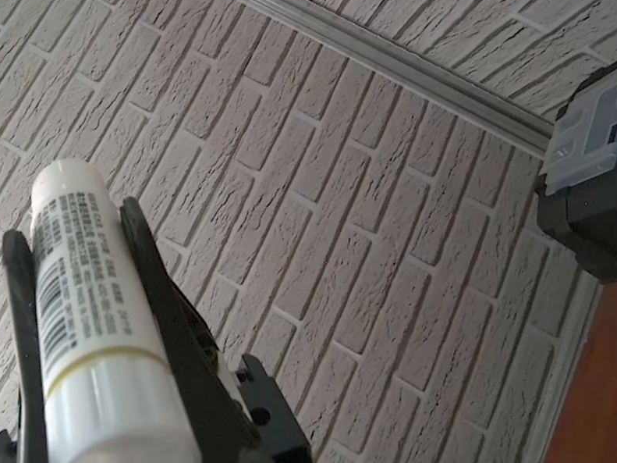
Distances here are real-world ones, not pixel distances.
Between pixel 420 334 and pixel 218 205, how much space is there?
334 millimetres

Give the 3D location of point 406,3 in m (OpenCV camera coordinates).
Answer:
(0.131, -0.308, 0.825)

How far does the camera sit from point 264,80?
86.0cm

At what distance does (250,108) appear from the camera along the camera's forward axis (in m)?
0.84

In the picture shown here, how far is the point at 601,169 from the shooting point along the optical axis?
60.8cm

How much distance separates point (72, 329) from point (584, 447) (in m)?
0.76

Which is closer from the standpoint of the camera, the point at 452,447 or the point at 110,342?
the point at 110,342

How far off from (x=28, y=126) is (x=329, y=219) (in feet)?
1.59

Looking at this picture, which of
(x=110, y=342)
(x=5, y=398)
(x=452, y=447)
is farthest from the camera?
(x=452, y=447)

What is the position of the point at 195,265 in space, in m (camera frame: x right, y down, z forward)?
(-0.167, 0.048, 0.776)

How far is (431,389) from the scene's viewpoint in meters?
0.85

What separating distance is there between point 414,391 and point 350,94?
0.42 metres

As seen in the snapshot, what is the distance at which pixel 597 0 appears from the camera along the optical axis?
28.87 inches

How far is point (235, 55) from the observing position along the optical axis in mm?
853

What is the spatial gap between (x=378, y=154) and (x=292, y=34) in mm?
228

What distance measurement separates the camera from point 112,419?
7.9 cm

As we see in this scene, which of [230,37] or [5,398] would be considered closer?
[5,398]

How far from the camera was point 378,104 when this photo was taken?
35.82 inches

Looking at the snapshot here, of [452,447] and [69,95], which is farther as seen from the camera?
[452,447]

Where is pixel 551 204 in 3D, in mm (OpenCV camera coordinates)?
(234, -30, 661)

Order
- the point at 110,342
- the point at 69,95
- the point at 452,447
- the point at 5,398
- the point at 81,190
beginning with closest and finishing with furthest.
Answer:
the point at 110,342 → the point at 81,190 → the point at 5,398 → the point at 69,95 → the point at 452,447

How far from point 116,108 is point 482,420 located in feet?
2.19

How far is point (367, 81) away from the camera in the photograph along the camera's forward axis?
91.2cm
